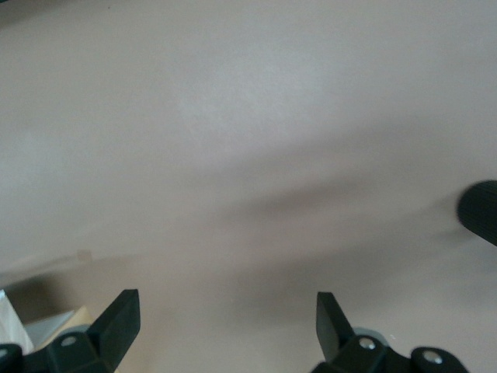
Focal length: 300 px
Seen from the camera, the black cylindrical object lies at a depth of 46.4 centimetres.
